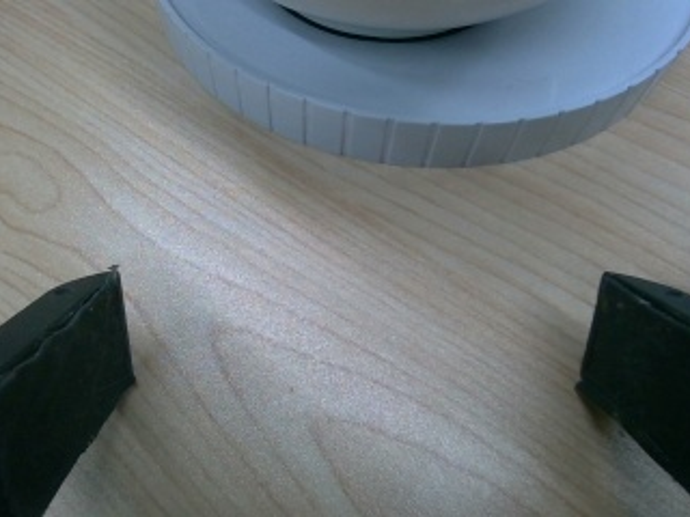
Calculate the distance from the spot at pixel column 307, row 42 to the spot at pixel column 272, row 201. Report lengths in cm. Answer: approx. 4.3 cm
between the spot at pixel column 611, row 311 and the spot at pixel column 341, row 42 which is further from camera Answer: the spot at pixel column 341, row 42
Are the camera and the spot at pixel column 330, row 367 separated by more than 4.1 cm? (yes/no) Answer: yes
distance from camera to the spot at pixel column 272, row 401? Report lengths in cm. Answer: approx. 9.2 cm
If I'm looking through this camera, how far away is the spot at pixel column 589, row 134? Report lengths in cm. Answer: approx. 12.6 cm
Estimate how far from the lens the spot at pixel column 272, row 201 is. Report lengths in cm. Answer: approx. 11.3 cm
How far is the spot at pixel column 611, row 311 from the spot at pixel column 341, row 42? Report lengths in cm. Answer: approx. 8.9 cm
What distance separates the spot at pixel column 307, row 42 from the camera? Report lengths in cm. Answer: approx. 12.0 cm
